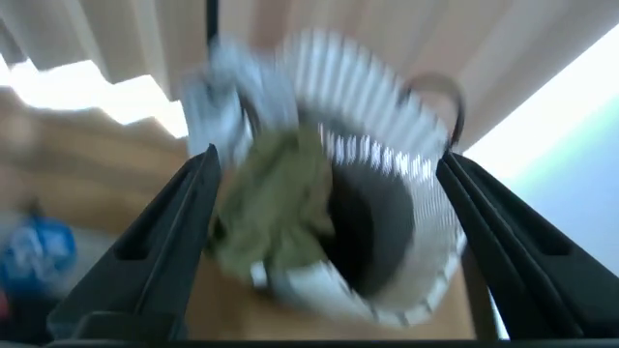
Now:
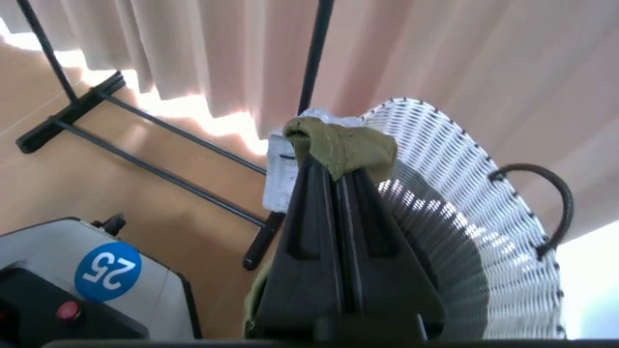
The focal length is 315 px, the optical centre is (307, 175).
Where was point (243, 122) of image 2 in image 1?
[151, 96]
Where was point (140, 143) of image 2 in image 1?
[30, 137]
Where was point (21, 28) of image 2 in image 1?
out of view
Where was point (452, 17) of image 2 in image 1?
out of view
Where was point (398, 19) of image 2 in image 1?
out of view
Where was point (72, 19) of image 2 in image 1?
out of view
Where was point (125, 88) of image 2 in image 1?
out of view
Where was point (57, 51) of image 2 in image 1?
out of view
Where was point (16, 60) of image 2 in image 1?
out of view
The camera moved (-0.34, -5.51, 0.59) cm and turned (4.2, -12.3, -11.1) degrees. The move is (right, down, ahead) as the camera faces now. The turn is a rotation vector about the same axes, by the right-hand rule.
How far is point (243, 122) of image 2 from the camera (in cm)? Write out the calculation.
Same point in image 1: (151, 96)
Lens distortion: small
With the camera's turn undone = (151, 96) rotated by (-4.2, 12.3, 11.1) degrees = (244, 105)
Disparity in y = 105 - 122 = -17 px
Pixels from centre = 105 - 175 = -70 px
Depth = (focal length · move down - pixels from centre · move ahead) / disparity = (315 · (-5.51) - (-70) · 0.59) / (-17) = (-1735.65 - (-41.3)) / (-17) = -1694.35 / (-17) = 99.7 cm
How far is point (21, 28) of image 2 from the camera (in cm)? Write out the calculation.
Same point in image 1: out of view, so can't triangulate
Depth by eye ≈ 99.1 cm
